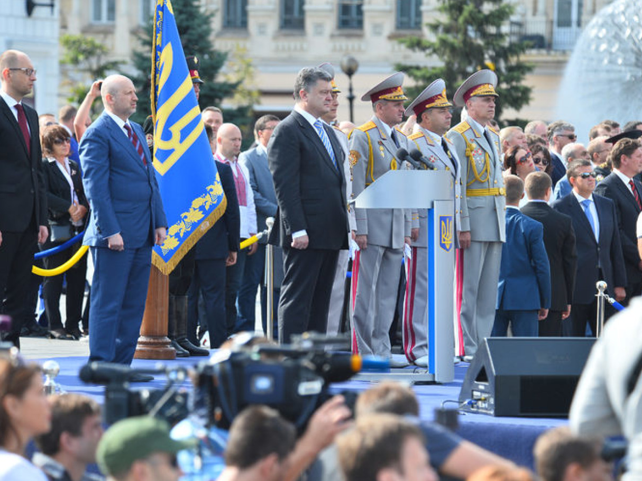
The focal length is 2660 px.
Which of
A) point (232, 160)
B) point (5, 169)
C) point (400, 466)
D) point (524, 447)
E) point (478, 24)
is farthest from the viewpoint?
point (478, 24)

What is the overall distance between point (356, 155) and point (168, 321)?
2683 millimetres

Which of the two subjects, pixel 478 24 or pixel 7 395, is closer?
pixel 7 395

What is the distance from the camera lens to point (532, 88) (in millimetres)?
69985

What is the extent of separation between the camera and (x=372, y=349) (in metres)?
18.1

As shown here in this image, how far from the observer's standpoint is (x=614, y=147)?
22.4 metres

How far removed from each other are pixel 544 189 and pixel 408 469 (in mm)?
12498

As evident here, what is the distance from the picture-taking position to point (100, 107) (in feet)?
231

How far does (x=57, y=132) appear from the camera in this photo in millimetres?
23022

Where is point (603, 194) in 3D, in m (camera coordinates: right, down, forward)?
(2.40, -0.39, 22.53)

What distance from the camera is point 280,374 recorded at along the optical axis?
9454mm

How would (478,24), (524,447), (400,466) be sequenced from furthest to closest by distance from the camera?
(478,24) > (524,447) > (400,466)

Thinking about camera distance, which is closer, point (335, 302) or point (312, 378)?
point (312, 378)

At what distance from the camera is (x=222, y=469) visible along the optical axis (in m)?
9.89

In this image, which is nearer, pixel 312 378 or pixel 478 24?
pixel 312 378

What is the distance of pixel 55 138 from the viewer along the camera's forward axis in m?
23.0

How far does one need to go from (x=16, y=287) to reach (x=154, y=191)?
3.52 ft

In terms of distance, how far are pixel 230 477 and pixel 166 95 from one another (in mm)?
10456

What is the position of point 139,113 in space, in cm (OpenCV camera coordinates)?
(-419, -293, 6126)

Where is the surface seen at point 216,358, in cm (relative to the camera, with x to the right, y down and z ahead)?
(-38, 44, 978)

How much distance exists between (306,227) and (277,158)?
0.48 meters

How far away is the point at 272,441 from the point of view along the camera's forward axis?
29.1 feet

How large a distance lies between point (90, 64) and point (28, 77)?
5945cm
